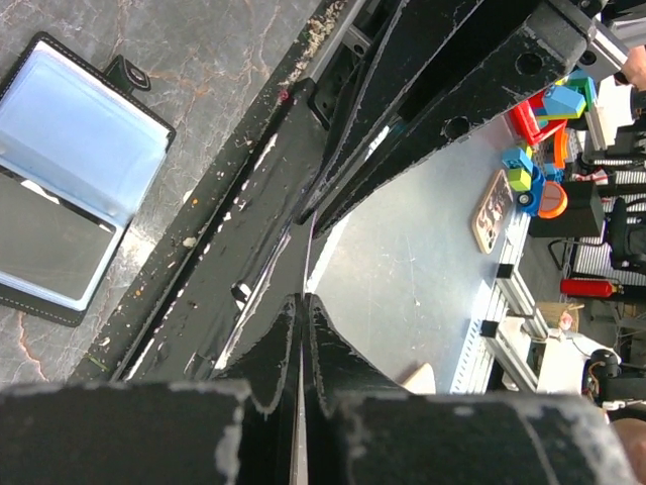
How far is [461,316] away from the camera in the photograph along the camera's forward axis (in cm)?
67.5

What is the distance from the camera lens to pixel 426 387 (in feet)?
1.910

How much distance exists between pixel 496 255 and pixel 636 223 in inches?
133.22

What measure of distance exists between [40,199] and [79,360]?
0.107m

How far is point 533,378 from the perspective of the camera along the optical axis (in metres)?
0.853

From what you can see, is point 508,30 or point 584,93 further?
point 584,93

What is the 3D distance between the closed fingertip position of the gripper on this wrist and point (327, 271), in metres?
0.306

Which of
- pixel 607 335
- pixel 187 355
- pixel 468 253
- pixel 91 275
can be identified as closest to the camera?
pixel 91 275

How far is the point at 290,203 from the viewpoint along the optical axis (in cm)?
41.7

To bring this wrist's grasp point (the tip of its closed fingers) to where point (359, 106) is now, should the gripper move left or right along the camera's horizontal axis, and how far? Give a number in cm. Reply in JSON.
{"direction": "right", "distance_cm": 2.1}

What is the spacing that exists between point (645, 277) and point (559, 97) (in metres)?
3.628

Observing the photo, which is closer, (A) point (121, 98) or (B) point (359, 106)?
(B) point (359, 106)

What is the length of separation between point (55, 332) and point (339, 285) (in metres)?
0.274

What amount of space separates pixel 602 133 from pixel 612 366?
2.251ft

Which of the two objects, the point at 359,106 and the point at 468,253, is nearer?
the point at 359,106

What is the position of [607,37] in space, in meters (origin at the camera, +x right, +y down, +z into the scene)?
(0.092, -0.066, 0.143)

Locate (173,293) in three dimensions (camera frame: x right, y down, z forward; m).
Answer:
(-0.115, 0.039, 0.331)

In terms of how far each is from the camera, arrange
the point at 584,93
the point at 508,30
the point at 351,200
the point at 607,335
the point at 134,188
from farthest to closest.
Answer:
the point at 607,335, the point at 584,93, the point at 134,188, the point at 351,200, the point at 508,30

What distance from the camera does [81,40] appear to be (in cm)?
28.0

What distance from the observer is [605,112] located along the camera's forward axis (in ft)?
3.836

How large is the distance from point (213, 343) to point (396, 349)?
26.9 centimetres

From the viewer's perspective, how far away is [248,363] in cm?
8.4

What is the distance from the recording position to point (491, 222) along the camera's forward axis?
740mm

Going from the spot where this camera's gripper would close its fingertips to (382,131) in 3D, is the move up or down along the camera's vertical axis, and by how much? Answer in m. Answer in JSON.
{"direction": "up", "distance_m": 0.063}

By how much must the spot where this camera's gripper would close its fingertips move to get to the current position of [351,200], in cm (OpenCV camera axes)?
(1.9, -3.7, 4.0)

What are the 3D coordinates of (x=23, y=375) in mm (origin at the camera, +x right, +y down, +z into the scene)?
(-183, 81, 258)

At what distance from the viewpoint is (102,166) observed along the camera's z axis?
0.283 m
